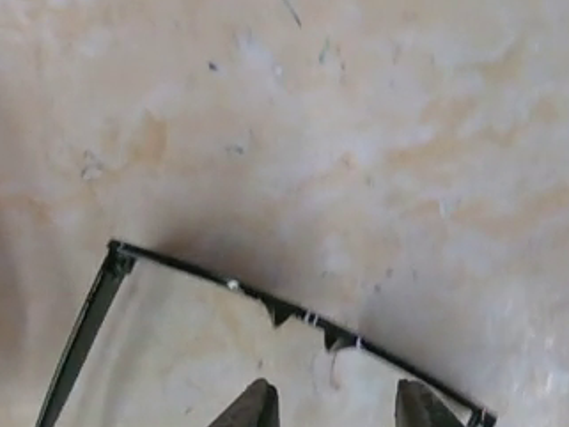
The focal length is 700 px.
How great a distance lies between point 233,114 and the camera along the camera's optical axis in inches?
11.16

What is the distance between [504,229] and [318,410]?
101mm

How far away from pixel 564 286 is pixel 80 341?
19.1 cm

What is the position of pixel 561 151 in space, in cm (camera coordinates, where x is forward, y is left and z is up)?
(26.5, -10.8, 2.4)

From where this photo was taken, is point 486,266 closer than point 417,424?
No

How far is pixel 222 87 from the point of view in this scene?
0.936 ft

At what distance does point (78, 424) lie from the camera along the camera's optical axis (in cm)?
27.6

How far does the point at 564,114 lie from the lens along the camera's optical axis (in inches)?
10.50

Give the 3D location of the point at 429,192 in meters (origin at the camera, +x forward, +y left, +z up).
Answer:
(0.270, -0.057, 0.008)

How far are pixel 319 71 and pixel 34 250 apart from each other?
0.438ft

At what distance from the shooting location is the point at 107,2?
0.30 m

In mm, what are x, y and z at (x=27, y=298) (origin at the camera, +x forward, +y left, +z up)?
(285, 101, -34)

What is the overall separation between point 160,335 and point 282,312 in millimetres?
49

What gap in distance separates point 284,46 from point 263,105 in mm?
25

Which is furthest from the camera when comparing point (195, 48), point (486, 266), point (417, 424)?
point (195, 48)

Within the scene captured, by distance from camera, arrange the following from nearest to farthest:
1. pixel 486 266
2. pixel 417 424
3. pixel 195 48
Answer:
1. pixel 417 424
2. pixel 486 266
3. pixel 195 48

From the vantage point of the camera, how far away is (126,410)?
0.27m

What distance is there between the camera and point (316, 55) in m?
0.28

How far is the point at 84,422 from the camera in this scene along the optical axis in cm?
27.6

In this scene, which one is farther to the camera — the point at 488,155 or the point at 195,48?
the point at 195,48

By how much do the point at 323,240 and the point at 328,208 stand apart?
0.01m

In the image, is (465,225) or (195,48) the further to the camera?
(195,48)

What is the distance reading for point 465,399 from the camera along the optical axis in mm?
257
